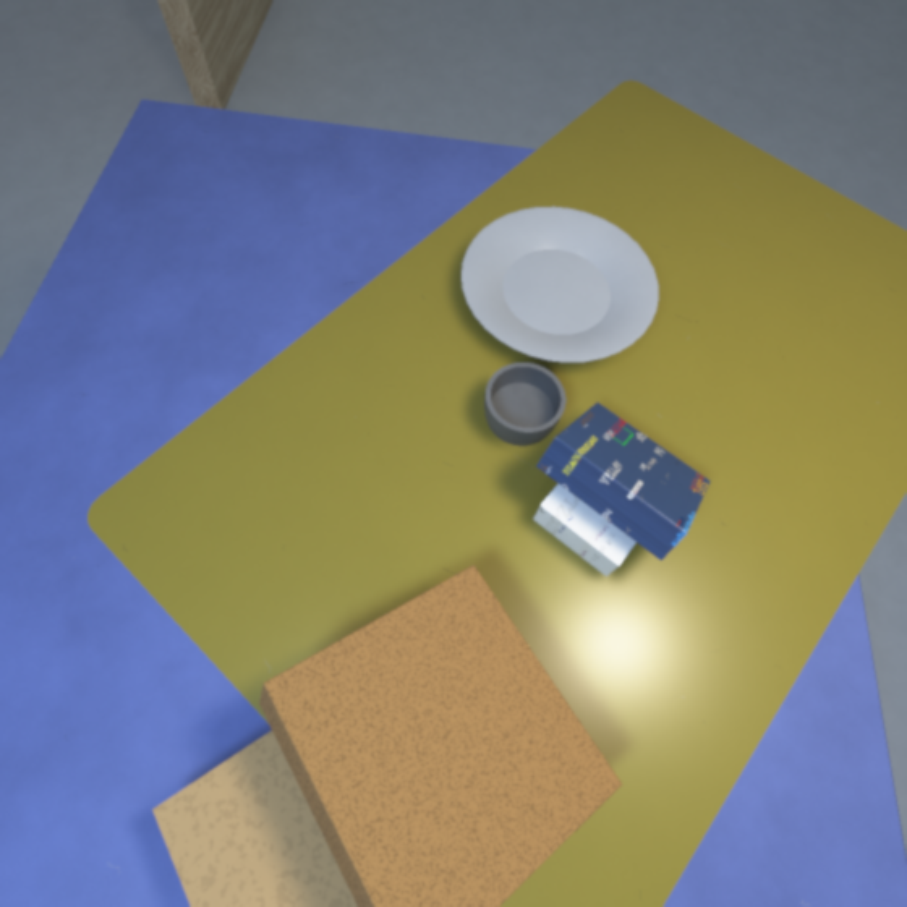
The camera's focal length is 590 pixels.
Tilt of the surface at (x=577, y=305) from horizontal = 0 degrees
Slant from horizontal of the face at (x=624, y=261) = 21 degrees
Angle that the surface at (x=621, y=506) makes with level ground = 56 degrees
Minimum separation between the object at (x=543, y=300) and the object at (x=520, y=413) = 1.3 cm
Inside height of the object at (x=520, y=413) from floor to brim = 2.0 cm
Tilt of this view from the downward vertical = 25 degrees
